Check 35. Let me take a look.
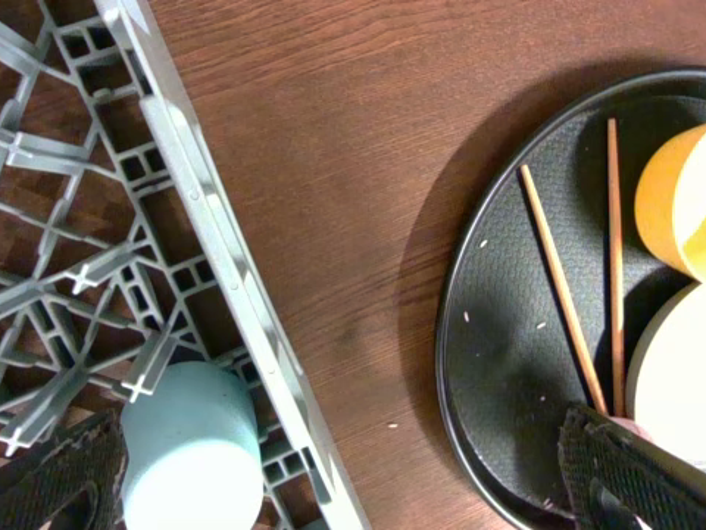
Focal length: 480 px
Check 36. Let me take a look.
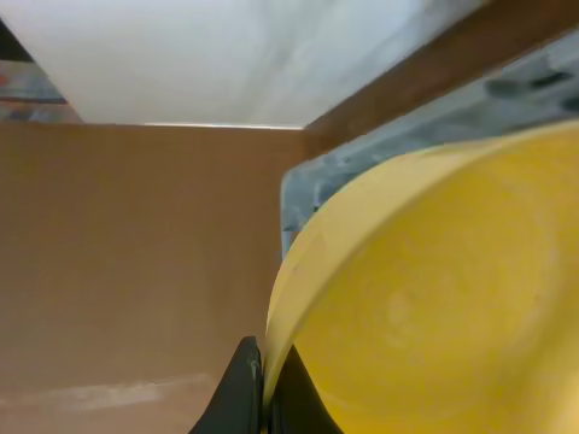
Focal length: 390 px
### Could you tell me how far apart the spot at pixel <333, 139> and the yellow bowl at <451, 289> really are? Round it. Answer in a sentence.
It comes to 45 centimetres.

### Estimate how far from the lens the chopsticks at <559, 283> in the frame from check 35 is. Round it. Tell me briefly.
Roughly 34 centimetres.

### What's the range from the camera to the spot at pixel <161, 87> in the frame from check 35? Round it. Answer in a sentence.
The depth is 18 centimetres.

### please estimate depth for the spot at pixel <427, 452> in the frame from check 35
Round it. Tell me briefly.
Close to 34 centimetres.

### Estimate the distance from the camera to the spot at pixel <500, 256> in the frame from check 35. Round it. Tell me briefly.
About 33 centimetres.

